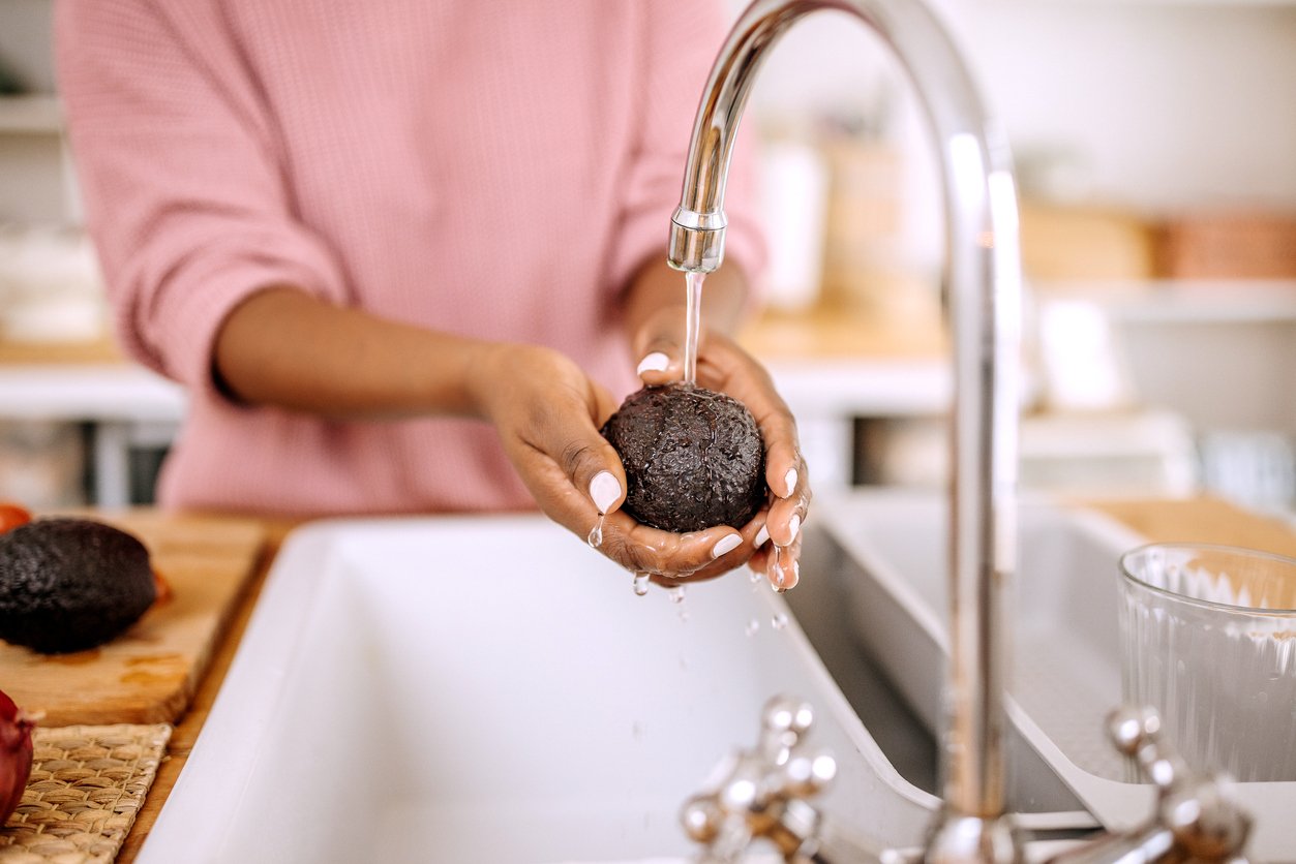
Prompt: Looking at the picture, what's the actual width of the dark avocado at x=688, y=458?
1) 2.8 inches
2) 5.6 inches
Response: 1) 2.8 inches

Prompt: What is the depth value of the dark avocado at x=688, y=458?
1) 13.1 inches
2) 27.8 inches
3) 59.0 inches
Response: 2) 27.8 inches

